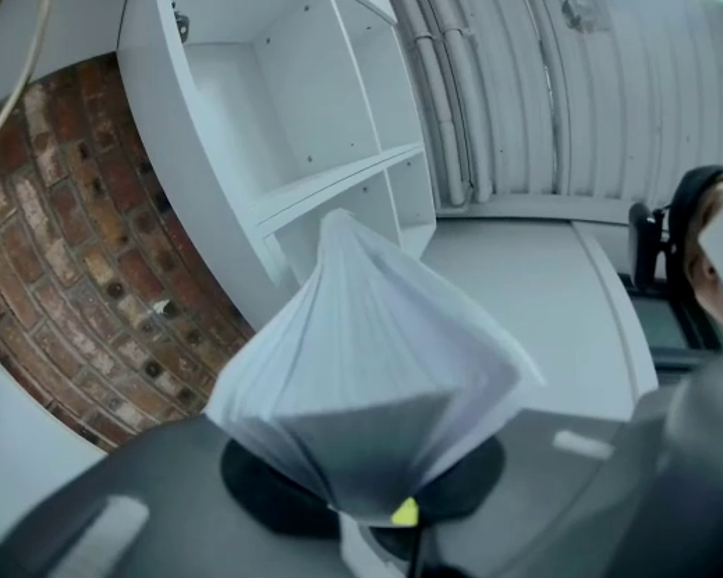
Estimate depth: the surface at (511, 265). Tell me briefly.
That's 80.8 cm.
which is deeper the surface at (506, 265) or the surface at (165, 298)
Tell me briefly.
The surface at (506, 265), by depth.
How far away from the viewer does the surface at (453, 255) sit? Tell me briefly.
Maybe 96.6 cm.
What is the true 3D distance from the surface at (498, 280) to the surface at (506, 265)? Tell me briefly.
It comes to 11.8 cm.
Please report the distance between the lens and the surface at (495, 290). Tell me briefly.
Estimated at 74.1 cm.
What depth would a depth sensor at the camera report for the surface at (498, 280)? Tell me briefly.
Close to 77.1 cm.
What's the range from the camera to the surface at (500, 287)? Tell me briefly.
74.1 cm from the camera.
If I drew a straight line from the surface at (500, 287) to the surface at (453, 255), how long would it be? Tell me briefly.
Straight line: 29.1 cm.
